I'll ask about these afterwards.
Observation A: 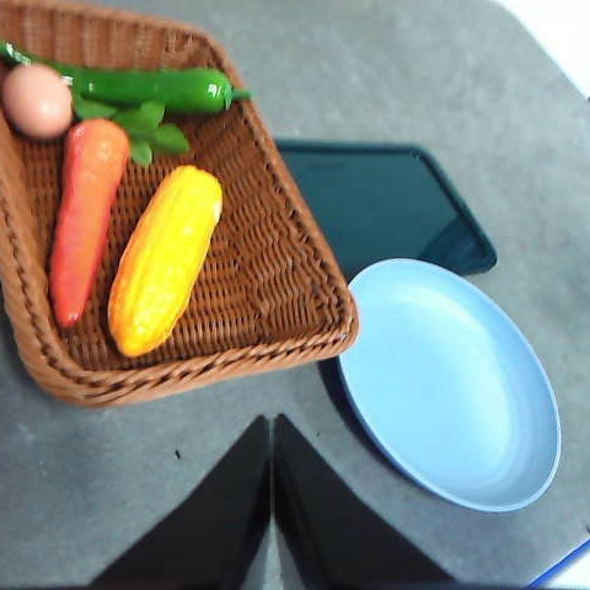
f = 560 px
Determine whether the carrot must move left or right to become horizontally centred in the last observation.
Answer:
right
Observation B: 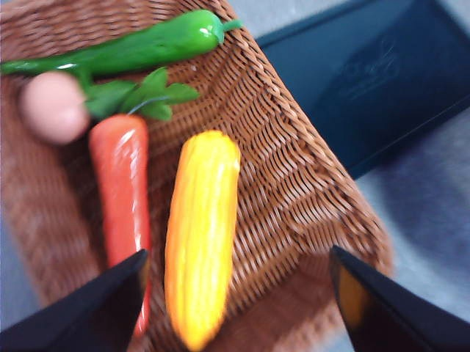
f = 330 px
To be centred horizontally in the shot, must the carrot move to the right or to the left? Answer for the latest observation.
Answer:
right
